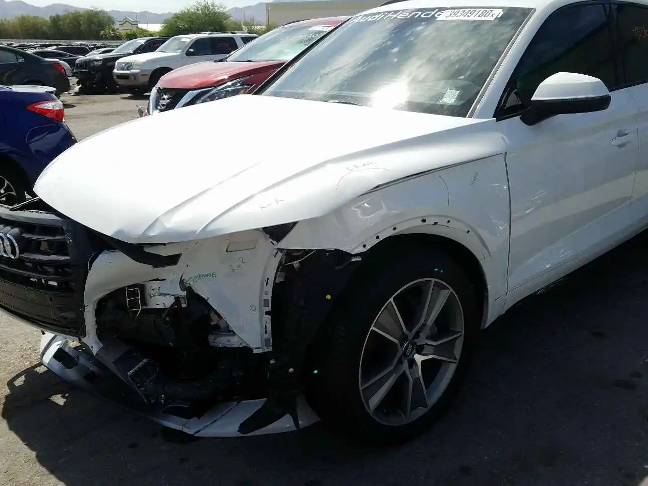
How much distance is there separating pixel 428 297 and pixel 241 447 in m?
1.06

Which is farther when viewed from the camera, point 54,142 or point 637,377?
point 54,142

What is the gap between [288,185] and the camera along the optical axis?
2317 mm

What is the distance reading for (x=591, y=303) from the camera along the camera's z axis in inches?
166

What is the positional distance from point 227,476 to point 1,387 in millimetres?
1470

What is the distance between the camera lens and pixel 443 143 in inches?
106

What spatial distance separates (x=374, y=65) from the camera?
11.2 ft

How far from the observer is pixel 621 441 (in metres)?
2.83

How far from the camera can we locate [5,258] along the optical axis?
2.78 meters

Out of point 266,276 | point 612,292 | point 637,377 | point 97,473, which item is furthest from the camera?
point 612,292

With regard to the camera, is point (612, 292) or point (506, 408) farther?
point (612, 292)

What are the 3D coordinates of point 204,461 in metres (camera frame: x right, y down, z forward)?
(-0.51, 0.93, 2.80)

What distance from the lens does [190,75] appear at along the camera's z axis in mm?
8931

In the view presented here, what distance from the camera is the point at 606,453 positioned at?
108 inches

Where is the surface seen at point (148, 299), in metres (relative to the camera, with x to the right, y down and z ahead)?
(-0.64, 0.21, 2.43)

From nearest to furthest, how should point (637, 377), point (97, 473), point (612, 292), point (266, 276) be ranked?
point (266, 276) < point (97, 473) < point (637, 377) < point (612, 292)

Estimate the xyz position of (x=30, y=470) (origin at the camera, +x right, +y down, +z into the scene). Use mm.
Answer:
(-1218, 944, 2770)

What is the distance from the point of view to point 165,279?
7.78 ft

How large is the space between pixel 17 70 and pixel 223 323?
16.0 meters

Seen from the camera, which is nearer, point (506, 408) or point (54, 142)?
point (506, 408)

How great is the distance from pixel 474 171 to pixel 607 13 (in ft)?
5.86

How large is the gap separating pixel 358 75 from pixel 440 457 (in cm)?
193

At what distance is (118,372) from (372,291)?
1.00m
